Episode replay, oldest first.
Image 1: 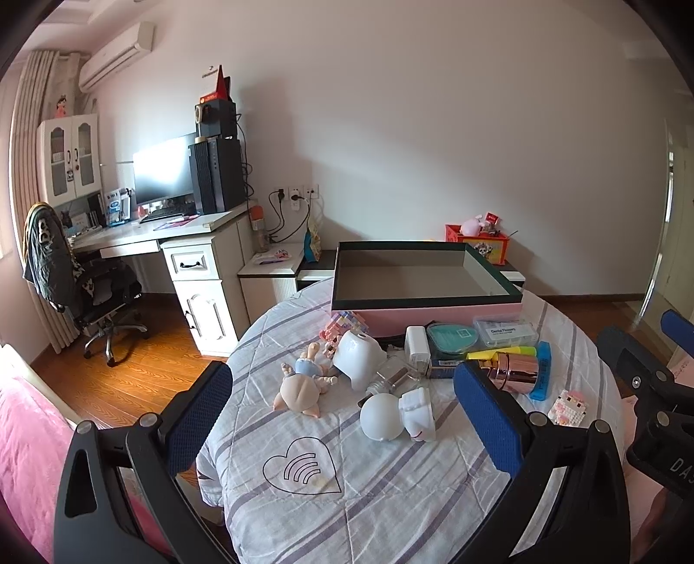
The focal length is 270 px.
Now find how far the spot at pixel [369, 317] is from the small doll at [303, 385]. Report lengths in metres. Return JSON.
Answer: {"answer_m": 0.13}
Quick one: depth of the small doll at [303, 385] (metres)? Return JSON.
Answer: {"answer_m": 0.25}
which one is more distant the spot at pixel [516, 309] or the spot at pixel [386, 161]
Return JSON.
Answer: {"answer": "spot at pixel [386, 161]"}
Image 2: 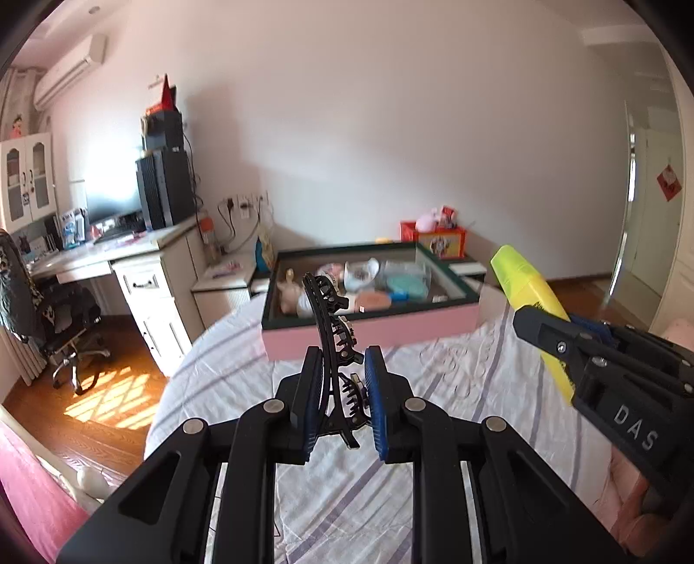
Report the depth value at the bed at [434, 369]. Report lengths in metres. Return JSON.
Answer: {"answer_m": 0.29}
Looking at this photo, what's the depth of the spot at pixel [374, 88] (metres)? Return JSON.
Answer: {"answer_m": 1.14}
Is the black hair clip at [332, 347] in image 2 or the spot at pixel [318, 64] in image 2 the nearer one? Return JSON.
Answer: {"answer": "black hair clip at [332, 347] in image 2"}
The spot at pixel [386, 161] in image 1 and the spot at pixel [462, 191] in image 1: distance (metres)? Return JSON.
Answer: {"answer_m": 0.47}
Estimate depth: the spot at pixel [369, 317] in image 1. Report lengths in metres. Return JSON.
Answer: {"answer_m": 0.34}
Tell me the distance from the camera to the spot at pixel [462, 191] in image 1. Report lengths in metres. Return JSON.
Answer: {"answer_m": 1.35}
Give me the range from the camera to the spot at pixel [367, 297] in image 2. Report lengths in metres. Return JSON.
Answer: {"answer_m": 0.34}
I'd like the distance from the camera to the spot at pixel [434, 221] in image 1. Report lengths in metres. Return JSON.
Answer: {"answer_m": 1.45}
